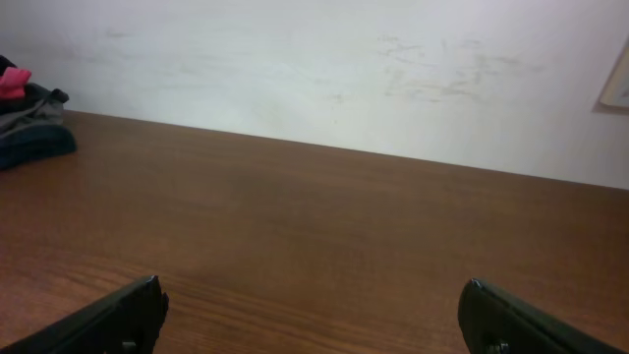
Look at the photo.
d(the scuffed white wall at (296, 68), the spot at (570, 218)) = 498 mm
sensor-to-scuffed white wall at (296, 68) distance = 580 mm
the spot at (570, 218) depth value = 465 mm
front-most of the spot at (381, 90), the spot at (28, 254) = the spot at (28, 254)
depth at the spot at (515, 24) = 481 mm
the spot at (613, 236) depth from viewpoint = 433 mm
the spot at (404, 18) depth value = 507 mm
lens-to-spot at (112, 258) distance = 337 mm
